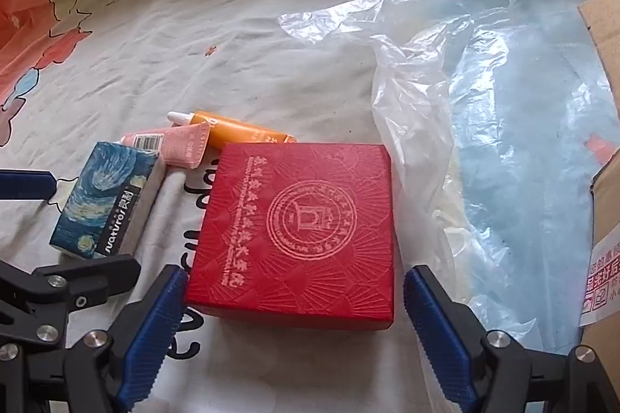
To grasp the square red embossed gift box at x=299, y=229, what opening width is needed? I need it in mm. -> 68 millimetres
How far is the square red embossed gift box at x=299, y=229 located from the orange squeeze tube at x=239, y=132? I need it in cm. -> 7.8 centimetres
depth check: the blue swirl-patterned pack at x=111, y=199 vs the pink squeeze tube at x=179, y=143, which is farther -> The pink squeeze tube
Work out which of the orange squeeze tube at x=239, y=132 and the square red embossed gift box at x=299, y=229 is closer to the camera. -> The square red embossed gift box
